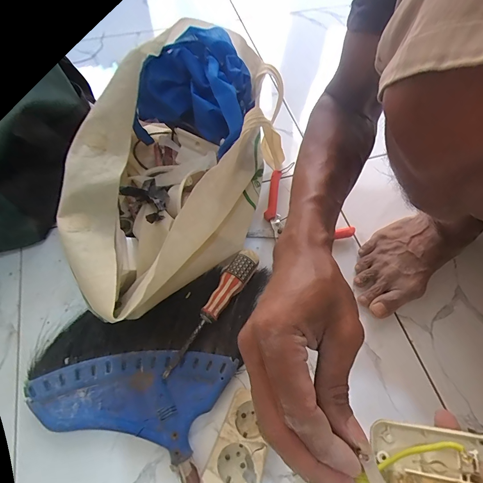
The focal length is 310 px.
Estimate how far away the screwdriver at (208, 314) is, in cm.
40.7
